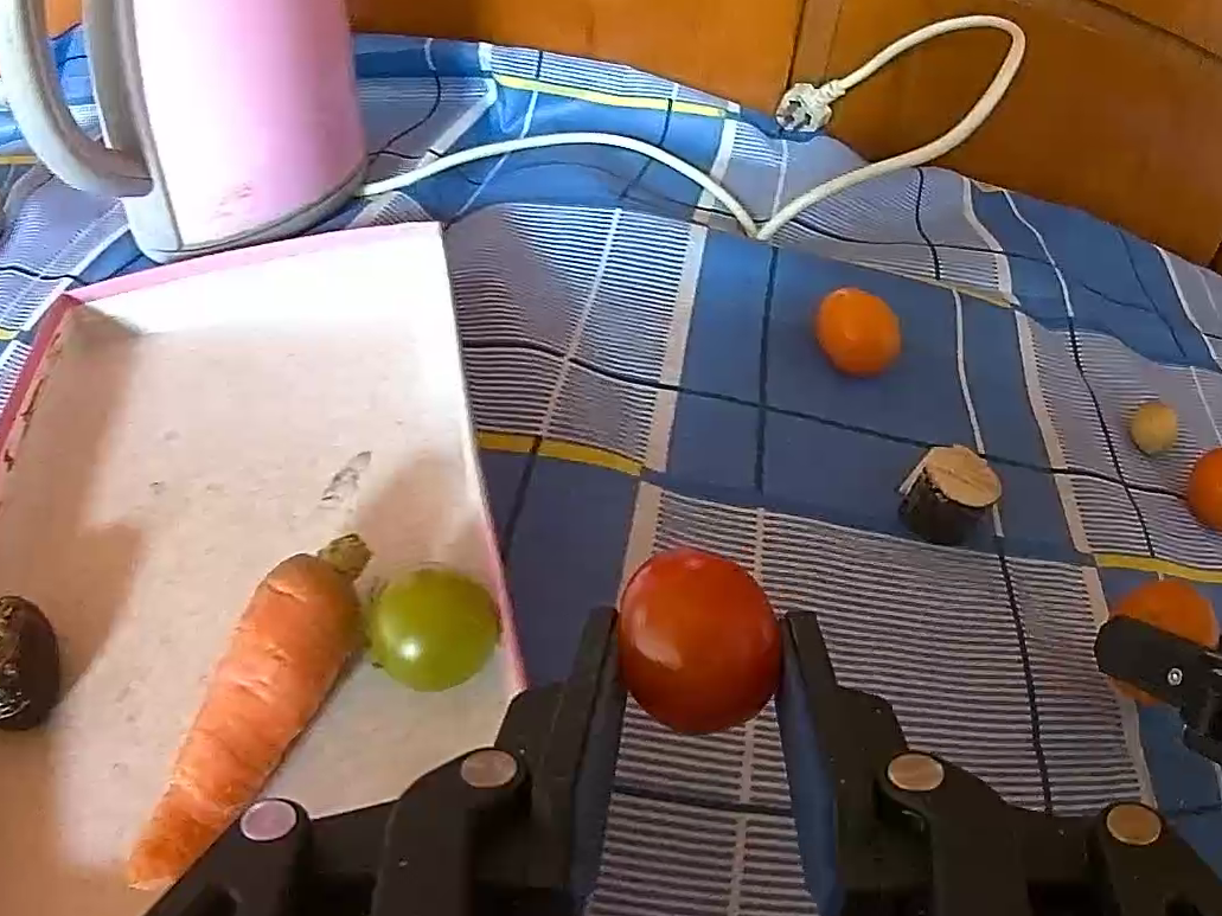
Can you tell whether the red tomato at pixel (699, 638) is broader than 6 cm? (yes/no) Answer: No
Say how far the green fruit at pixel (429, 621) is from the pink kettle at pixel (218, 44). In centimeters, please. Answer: 27 cm
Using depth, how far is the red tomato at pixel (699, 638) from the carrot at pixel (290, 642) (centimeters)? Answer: 11 cm
